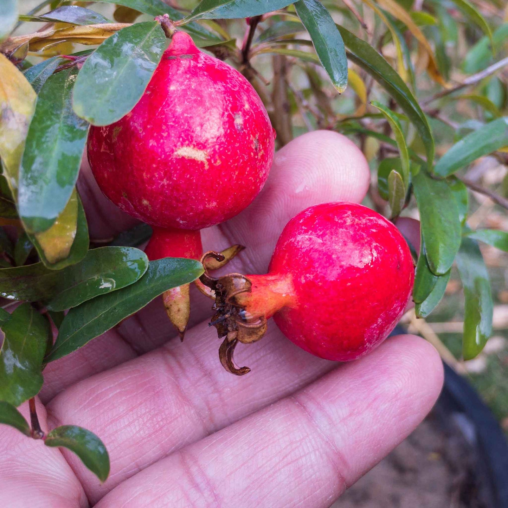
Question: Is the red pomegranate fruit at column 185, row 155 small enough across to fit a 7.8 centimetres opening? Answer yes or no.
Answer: Yes.

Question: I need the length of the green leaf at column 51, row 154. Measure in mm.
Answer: 30 millimetres.

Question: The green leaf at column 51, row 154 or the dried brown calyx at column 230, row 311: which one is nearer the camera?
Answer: The green leaf is nearer the lens.

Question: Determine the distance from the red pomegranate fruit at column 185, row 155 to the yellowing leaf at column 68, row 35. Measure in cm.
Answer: About 3.8 centimetres.

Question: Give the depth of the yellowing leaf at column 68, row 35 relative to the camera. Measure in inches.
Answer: I'd estimate 6.3 inches.

